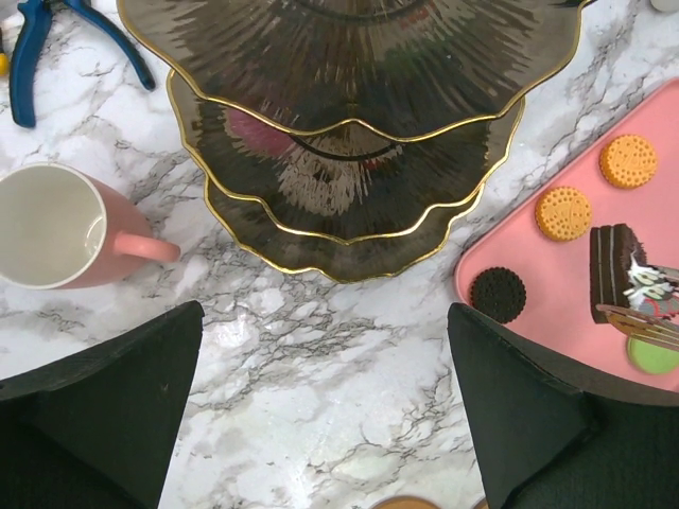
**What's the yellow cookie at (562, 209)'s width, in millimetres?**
49 millimetres

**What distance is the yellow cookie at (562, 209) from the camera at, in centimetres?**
36.4 centimetres

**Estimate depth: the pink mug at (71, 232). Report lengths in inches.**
13.3 inches

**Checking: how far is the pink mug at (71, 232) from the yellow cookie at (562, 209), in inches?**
16.4 inches

